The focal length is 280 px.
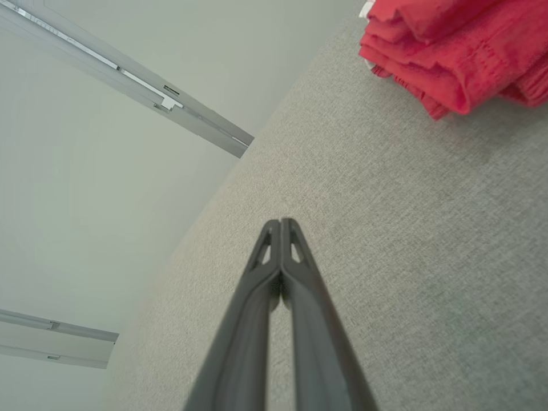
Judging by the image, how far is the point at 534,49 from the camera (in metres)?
0.105

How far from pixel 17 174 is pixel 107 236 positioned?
0.273 metres

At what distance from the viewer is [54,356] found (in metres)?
0.990

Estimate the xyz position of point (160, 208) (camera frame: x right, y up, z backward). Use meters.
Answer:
(-0.331, -0.009, -0.827)

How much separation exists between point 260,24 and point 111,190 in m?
0.562

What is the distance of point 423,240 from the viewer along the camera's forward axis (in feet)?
0.489

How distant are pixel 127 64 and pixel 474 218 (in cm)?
68.1

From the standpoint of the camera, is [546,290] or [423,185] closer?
[546,290]

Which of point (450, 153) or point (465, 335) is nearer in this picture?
point (465, 335)

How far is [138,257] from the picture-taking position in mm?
918

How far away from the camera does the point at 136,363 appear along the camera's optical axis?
16.26 inches

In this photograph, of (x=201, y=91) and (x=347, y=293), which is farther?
(x=201, y=91)

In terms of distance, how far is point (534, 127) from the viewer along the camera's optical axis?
0.128 metres

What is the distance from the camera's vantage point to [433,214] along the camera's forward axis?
5.90 inches

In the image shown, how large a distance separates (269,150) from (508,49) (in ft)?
0.826

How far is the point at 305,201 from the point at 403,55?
12.4 cm

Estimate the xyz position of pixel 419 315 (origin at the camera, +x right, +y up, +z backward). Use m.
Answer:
(0.071, -0.054, -0.138)

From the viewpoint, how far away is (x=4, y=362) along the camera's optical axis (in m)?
0.876

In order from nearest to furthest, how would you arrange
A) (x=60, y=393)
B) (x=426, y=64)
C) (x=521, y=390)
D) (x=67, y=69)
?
1. (x=521, y=390)
2. (x=426, y=64)
3. (x=67, y=69)
4. (x=60, y=393)

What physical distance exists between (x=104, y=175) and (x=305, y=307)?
80.2cm

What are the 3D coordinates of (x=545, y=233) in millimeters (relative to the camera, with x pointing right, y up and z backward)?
(110, -11, -112)

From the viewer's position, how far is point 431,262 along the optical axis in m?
0.142

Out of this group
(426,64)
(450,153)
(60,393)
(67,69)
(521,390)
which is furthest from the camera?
(60,393)
